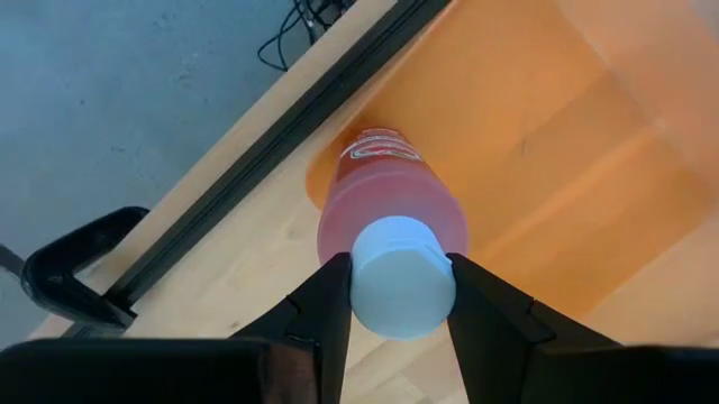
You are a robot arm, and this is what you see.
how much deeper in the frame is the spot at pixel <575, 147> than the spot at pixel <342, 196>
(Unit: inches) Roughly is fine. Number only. 5
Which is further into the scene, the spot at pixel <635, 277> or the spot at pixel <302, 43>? spot at pixel <302, 43>
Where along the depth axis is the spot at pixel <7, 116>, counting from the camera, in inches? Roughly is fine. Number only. 41
